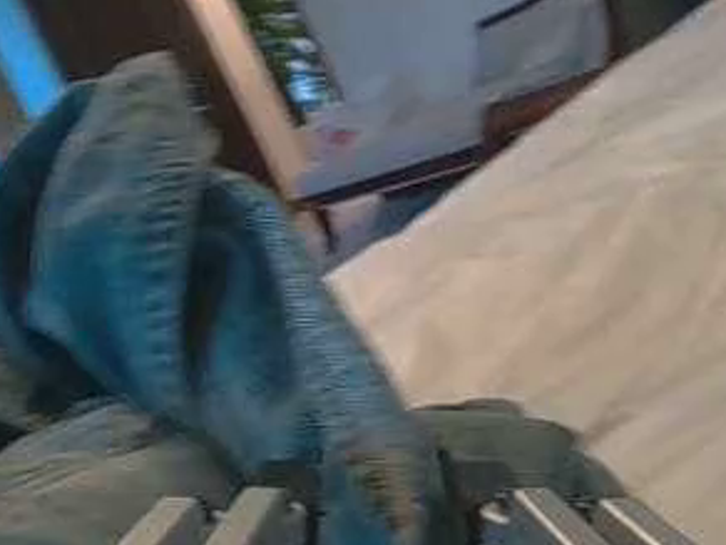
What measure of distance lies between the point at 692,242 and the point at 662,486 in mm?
246

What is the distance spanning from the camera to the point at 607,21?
9.748 ft

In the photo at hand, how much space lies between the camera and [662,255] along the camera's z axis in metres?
0.63

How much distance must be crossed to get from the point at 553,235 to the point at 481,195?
0.27 m

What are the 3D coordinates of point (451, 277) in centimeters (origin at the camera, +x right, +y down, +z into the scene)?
(6.9, 0.4, 76.9)

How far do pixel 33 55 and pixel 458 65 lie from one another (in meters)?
2.13

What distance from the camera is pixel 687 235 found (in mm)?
638

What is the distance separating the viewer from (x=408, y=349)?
68.9cm

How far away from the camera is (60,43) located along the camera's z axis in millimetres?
4792

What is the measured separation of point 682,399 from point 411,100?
402.5 centimetres

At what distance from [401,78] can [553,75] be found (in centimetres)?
132.5

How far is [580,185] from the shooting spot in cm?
86.0

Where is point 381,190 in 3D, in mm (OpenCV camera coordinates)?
(72, -330, 3895)

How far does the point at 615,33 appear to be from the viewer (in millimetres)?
2982

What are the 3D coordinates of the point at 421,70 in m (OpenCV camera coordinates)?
(0.260, -0.909, 4.382)

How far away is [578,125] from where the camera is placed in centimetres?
111.1

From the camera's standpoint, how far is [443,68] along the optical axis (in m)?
4.31
